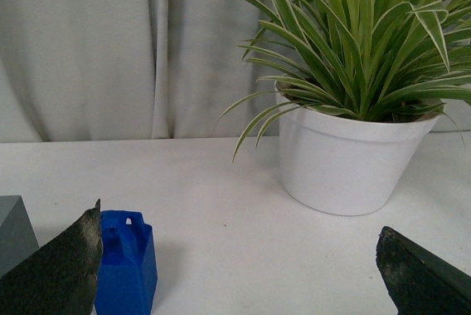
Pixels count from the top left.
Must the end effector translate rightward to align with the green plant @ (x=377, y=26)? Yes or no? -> Yes.
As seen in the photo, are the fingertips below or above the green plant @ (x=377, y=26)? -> Below.
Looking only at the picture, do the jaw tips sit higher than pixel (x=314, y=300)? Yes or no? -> Yes.
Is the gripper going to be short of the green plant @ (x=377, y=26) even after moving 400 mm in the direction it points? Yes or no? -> No.
